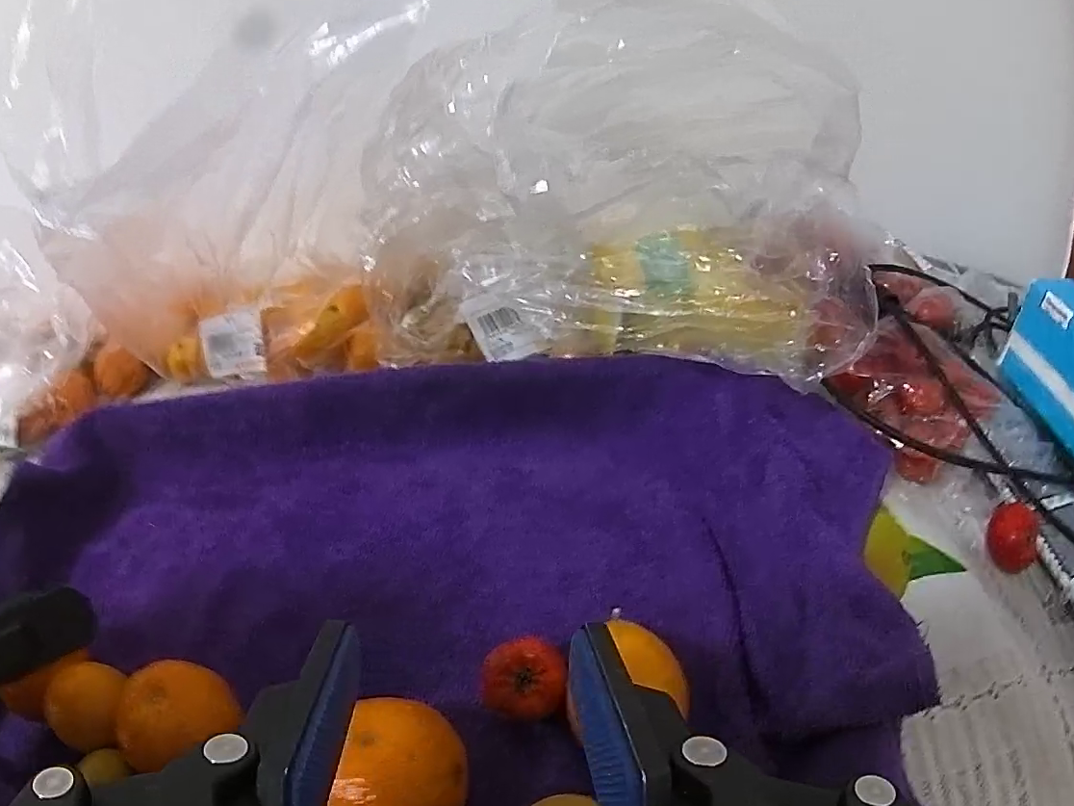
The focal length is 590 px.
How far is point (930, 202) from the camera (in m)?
0.296
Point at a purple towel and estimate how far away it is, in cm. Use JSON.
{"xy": [455, 511], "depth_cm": 23.0}
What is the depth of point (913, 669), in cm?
10.4
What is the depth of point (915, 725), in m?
0.134
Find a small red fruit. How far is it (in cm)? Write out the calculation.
Location: (525, 672)
Edge pixels: (521, 719), (527, 636)
Size in the image = √((527 − 521)² + (719 − 636)²) = 83 px
True size ≈ 2.3 cm
Distance from the camera = focal length × true size ÷ size in the image = 590 × 2.3 ÷ 83 = 16.3 cm
